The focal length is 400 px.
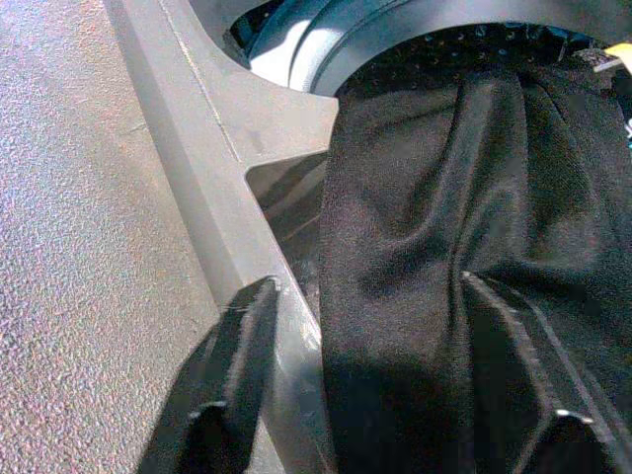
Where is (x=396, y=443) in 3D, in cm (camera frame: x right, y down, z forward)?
(1.9, 5.2, 9.8)

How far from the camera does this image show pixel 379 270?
0.354 ft

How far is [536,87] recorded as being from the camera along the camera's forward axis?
0.127 metres

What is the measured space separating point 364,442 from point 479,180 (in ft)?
0.259

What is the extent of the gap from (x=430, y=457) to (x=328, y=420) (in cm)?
2.6

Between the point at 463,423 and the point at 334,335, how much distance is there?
3.7cm

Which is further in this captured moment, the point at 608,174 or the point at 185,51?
the point at 185,51

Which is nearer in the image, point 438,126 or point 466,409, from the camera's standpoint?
point 466,409

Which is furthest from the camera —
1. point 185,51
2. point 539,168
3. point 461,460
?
point 185,51

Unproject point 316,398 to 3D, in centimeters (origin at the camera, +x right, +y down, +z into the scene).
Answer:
(-0.1, 4.1, 10.1)

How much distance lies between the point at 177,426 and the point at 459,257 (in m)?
0.082

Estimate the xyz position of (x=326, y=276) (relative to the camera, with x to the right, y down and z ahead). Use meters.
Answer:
(0.002, 0.011, 0.107)

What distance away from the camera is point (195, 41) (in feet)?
0.544

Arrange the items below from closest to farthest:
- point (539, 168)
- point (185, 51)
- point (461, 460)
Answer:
point (461, 460) → point (539, 168) → point (185, 51)

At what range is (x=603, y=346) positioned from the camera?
0.102 metres

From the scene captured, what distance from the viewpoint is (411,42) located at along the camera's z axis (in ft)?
1.635

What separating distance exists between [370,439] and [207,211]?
8.4cm

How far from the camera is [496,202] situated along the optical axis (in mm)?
114

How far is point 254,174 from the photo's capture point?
5.17 inches

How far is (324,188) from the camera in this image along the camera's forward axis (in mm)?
120

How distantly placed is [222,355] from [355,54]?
452mm

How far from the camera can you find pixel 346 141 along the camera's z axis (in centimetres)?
12.8
